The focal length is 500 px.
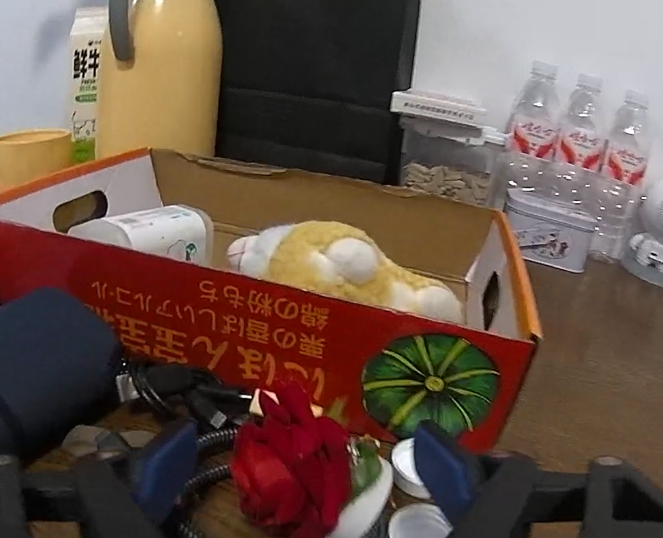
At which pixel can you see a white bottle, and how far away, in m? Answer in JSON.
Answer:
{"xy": [144, 228], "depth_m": 0.259}

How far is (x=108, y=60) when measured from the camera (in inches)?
17.80

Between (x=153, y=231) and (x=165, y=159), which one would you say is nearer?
(x=153, y=231)

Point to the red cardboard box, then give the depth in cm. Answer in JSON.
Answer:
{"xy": [237, 322], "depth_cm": 21.7}

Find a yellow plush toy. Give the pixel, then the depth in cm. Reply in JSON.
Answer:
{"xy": [346, 269], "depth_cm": 21.3}

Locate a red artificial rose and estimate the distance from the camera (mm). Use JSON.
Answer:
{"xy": [293, 471], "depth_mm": 142}

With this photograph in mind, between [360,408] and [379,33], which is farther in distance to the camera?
[379,33]

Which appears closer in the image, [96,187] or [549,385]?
[549,385]

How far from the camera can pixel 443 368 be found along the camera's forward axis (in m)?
0.200

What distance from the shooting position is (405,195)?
40.5 centimetres

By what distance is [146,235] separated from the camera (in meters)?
0.257

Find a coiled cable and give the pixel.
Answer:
(204, 518)

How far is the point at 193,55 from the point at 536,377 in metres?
0.429

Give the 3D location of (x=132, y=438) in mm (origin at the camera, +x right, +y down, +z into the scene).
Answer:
(-85, 72, 193)

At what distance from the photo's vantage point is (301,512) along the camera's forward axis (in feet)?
0.465

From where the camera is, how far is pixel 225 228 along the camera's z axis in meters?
0.452

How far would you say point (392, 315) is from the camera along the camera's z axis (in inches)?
7.76

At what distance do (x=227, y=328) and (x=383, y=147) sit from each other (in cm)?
38.0

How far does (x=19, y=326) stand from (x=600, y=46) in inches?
26.53

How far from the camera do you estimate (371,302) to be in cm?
22.0

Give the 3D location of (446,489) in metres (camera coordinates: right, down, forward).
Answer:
(0.025, 0.047, 0.097)

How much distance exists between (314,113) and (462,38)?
22.6cm
